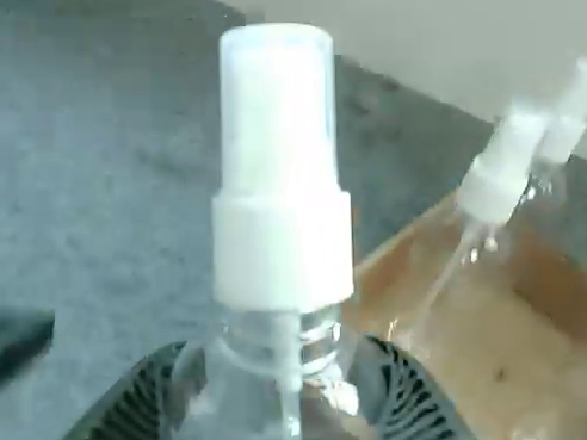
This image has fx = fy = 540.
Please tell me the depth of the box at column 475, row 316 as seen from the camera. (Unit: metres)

around 0.309 m

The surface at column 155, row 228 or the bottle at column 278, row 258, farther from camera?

the surface at column 155, row 228

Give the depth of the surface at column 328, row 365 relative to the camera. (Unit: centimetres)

around 10.0 cm

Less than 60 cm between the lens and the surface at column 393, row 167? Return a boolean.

true

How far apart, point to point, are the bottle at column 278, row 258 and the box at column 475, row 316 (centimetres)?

around 24.7 cm

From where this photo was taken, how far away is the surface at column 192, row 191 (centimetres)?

around 36.4 cm

